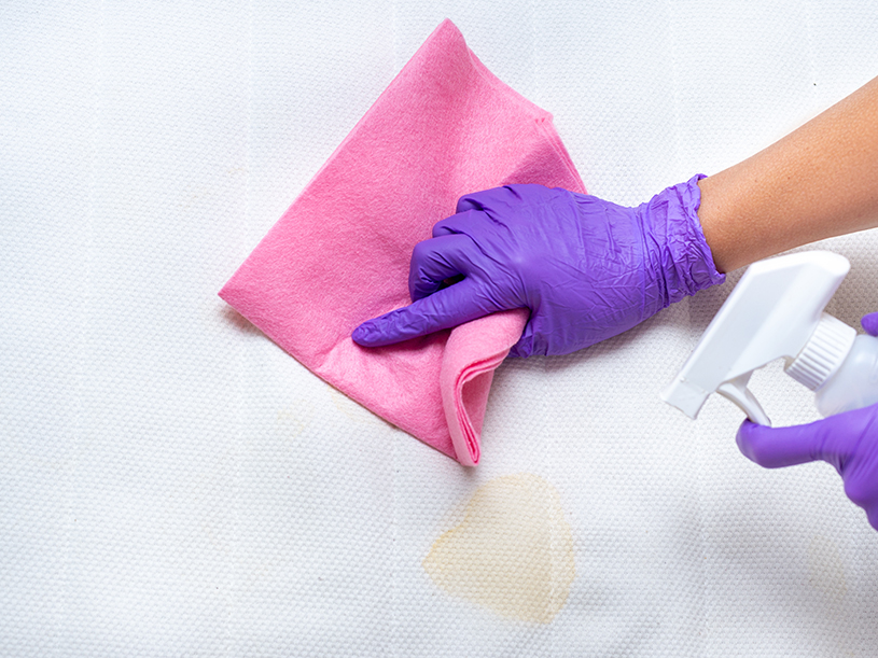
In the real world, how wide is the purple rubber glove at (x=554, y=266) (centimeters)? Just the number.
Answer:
9.1
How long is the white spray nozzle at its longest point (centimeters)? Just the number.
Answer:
9.8
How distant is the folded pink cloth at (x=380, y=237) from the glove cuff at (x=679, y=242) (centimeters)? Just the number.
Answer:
16.1
